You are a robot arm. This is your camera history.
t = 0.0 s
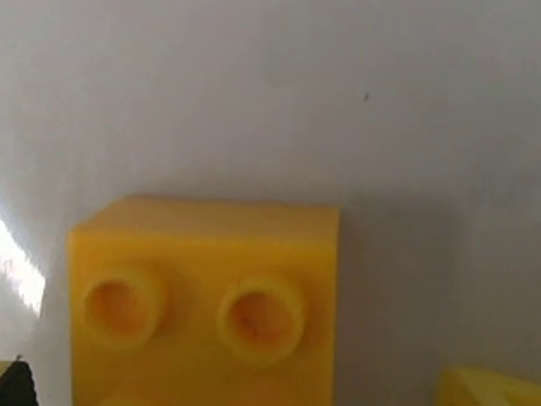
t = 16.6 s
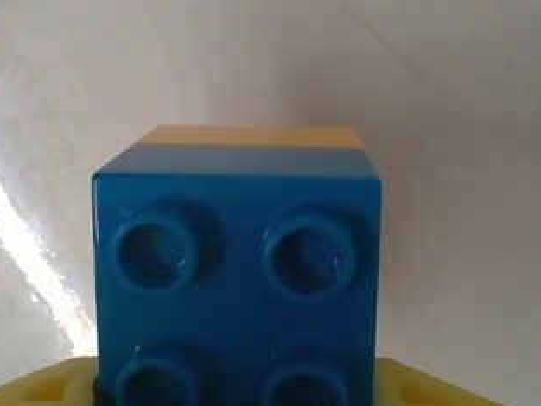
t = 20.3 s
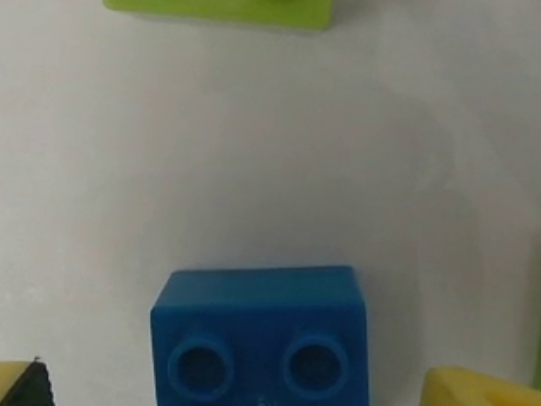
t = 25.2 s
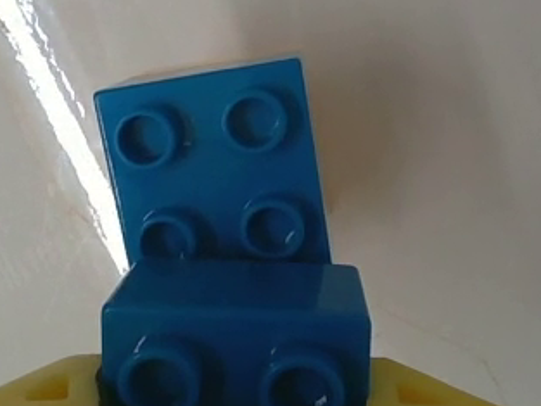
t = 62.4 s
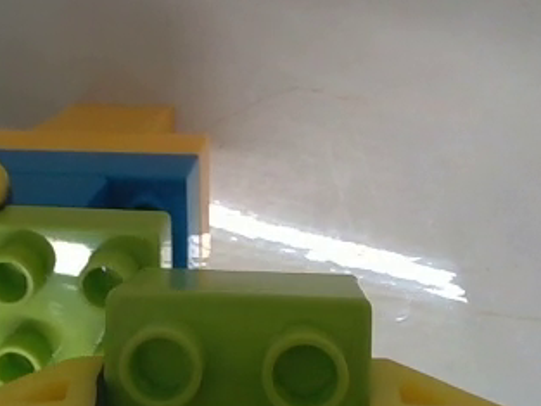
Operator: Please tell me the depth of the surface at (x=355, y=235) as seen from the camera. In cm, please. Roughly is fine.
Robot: 22
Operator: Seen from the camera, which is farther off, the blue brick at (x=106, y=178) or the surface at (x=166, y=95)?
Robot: surface at (x=166, y=95)
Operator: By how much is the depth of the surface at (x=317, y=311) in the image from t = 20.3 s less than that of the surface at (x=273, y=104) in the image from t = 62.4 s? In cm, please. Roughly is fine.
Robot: 11
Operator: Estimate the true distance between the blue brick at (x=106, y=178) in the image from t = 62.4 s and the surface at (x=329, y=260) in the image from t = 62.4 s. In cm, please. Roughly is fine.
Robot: 11
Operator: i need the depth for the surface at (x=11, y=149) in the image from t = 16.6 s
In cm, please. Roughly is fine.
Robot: 15
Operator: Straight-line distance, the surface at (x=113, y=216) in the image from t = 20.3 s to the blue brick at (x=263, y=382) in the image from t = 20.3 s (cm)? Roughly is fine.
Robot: 4
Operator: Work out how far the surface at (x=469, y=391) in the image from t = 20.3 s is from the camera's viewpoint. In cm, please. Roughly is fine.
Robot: 9
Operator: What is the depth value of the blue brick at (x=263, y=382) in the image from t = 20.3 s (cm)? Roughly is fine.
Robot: 10
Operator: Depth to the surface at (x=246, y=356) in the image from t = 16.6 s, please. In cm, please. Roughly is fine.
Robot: 7
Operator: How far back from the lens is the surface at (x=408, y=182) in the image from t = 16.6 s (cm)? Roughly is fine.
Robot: 15
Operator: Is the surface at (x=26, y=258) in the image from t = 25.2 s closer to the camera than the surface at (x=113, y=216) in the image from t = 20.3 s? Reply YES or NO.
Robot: NO.
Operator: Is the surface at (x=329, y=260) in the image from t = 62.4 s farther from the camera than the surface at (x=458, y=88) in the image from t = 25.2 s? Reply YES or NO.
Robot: YES.
